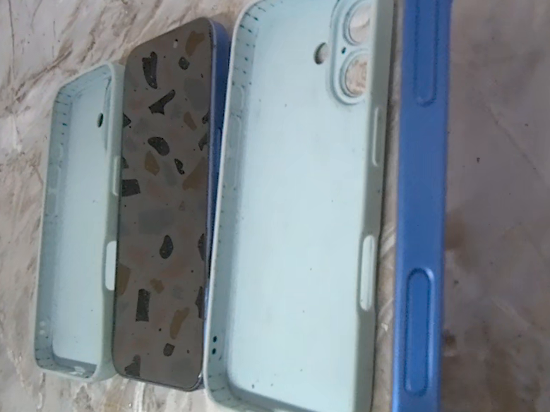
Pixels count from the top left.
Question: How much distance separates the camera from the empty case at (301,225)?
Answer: 17.7 cm

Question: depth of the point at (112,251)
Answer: 26.4 cm

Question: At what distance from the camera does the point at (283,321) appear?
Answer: 17.9 cm

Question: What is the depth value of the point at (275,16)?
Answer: 20.1 cm

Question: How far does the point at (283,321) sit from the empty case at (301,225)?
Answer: 3.4 cm

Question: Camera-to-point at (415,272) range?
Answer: 6.7 cm

